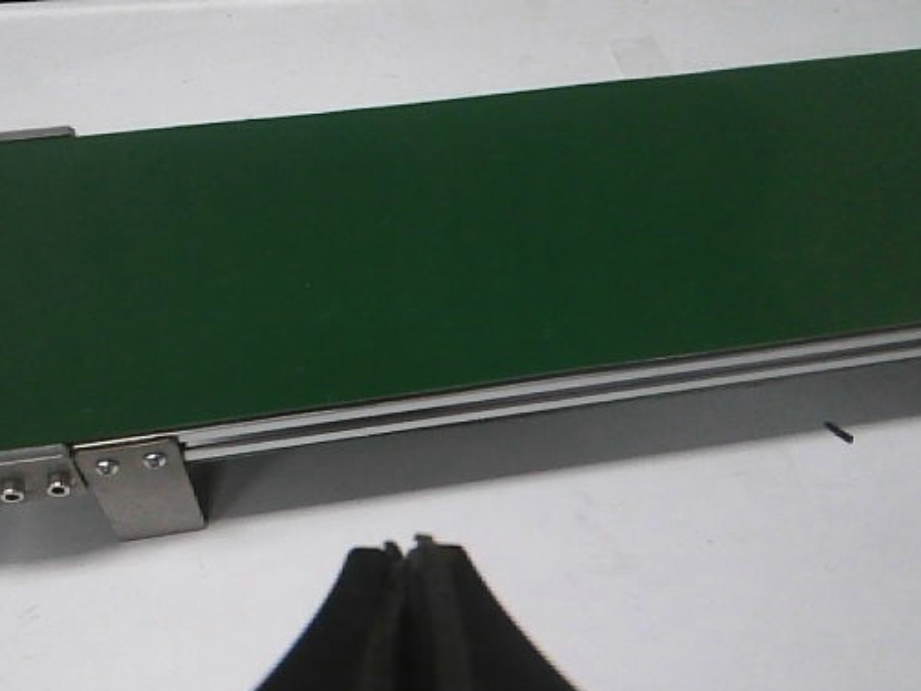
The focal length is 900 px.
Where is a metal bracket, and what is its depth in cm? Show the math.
Position in the image: (140, 484)
Edge pixels: (94, 494), (188, 478)
Span in the image = sqrt((188 - 94)^2 + (494 - 478)^2) = 95 px
True span: about 3.3 cm
Distance from the camera = focal length * true span / span in the image = 900 * 3.3 / 95 = 31.3 cm
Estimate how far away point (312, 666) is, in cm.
8.6
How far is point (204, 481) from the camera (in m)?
0.371
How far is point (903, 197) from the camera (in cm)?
37.0
